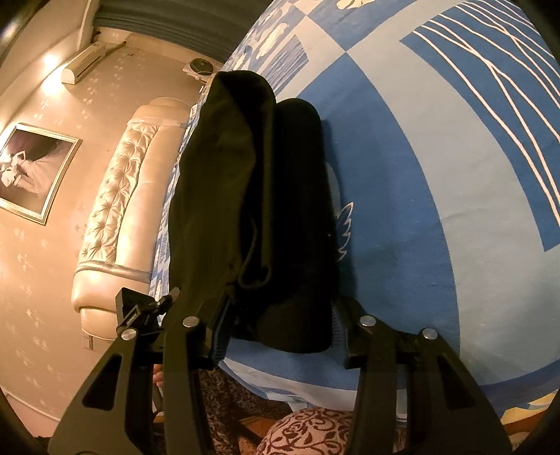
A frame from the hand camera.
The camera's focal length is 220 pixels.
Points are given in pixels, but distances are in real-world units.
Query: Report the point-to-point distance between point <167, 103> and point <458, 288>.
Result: 2.19 m
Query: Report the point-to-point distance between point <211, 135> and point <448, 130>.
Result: 0.15 m
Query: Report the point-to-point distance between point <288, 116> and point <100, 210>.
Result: 1.54 m
